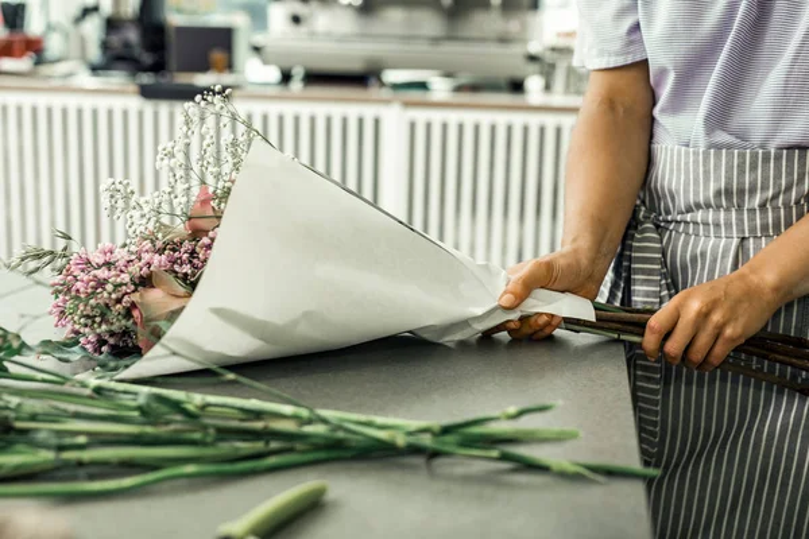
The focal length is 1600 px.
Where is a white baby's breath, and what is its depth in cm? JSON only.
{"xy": [186, 166], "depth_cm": 163.1}
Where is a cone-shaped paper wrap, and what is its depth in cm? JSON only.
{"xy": [328, 279], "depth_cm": 149.8}
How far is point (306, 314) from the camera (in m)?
1.505
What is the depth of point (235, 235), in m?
1.419
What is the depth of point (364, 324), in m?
1.551
